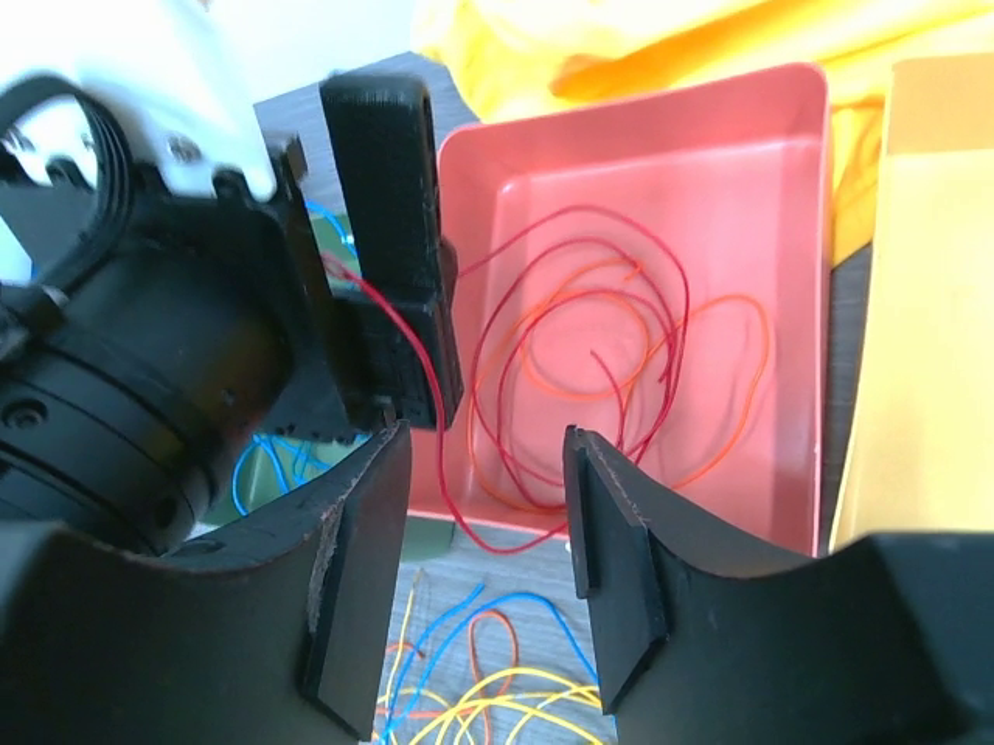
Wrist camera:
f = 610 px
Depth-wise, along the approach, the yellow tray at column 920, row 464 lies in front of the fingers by 5 centimetres.
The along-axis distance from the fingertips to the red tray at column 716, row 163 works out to 19 centimetres.
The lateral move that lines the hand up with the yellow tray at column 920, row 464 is 17 centimetres right.
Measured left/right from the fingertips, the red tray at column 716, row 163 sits 11 centimetres right.
